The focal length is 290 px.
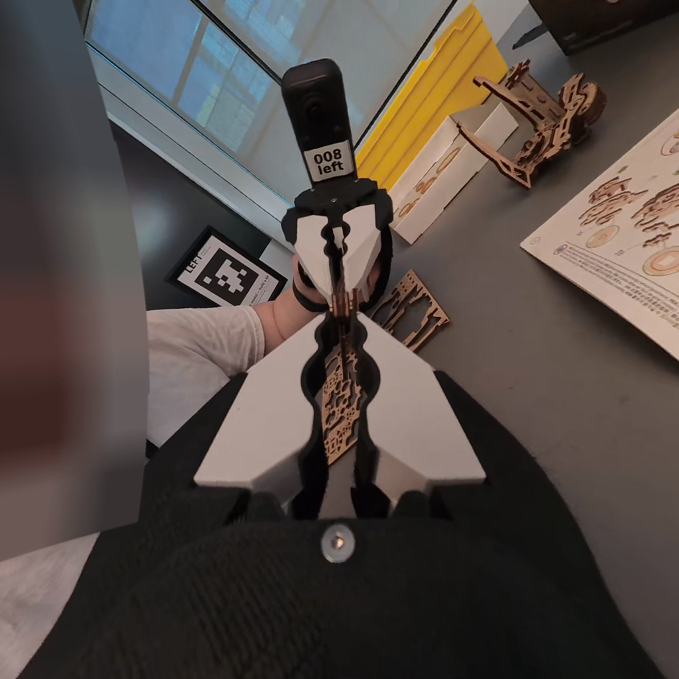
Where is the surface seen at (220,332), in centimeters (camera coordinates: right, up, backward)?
(-18.1, 1.0, -44.7)

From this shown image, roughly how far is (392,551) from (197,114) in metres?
3.350

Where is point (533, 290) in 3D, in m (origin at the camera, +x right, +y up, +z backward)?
(0.126, 0.032, -0.190)

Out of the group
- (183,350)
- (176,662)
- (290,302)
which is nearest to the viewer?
(176,662)

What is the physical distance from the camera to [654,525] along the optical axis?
97mm

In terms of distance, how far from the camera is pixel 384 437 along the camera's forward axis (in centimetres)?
7.3

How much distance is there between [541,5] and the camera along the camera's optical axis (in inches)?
11.23

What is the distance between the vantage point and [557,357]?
15.4 centimetres

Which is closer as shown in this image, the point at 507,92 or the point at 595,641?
the point at 595,641

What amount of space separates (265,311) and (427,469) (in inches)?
18.26

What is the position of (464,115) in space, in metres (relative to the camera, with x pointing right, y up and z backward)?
(0.177, 0.317, -0.415)

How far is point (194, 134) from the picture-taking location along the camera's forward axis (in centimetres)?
251.8

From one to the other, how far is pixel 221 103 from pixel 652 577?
3.303 meters

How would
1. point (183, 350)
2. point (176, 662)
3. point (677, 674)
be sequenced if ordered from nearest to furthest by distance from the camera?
point (176, 662)
point (677, 674)
point (183, 350)

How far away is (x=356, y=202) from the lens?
0.775ft

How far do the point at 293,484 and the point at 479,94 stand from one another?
1.978 feet

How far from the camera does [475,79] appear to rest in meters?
0.233

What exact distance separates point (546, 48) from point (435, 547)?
57.8cm

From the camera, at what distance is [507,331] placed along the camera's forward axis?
0.189 m

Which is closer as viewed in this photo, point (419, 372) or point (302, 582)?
point (302, 582)

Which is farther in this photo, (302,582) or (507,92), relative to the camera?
(507,92)

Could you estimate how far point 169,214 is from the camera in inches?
55.62

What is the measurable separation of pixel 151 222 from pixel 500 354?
167.8cm
